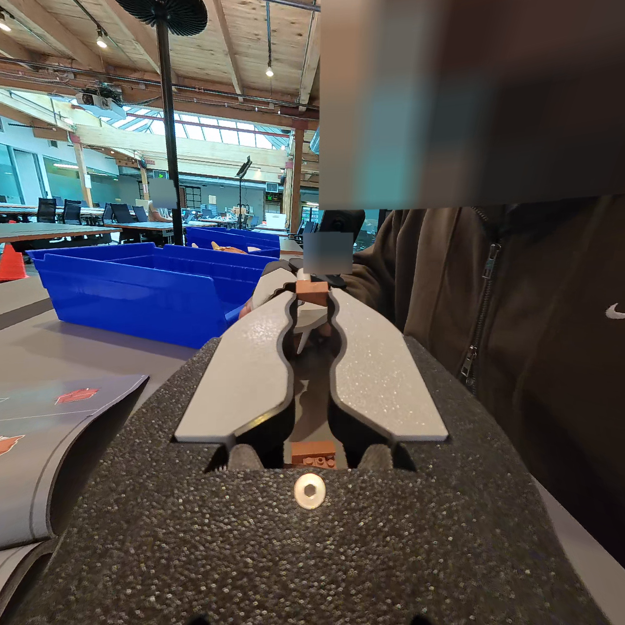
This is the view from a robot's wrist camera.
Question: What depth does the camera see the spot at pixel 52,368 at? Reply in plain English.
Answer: The distance from the camera to the spot at pixel 52,368 is 28.3 centimetres.

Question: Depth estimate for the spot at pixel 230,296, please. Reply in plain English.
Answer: In this image, the depth of the spot at pixel 230,296 is roughly 51.8 centimetres.

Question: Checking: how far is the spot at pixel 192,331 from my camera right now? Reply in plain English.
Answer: From the viewpoint of this photo, the spot at pixel 192,331 is 33.5 centimetres away.

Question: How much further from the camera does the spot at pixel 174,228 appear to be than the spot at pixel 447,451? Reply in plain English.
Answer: Taking the spot at pixel 447,451 as the reference, the spot at pixel 174,228 is farther away by 146.4 centimetres.

